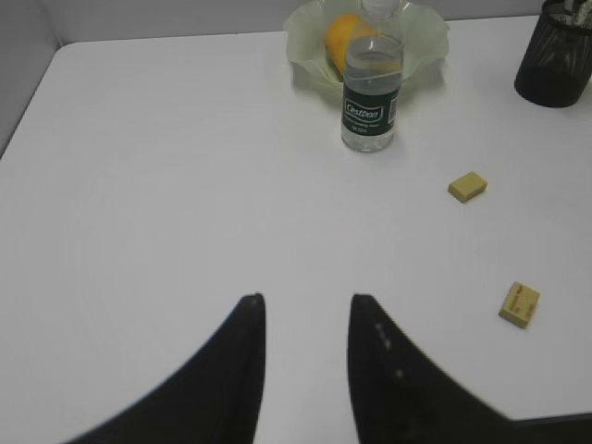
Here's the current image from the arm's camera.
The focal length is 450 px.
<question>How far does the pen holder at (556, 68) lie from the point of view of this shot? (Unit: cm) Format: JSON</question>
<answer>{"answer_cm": 52.4}</answer>
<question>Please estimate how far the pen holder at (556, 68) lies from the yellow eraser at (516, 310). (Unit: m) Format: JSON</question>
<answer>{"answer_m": 0.313}</answer>
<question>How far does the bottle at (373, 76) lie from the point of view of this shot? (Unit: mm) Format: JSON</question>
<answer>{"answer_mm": 438}</answer>
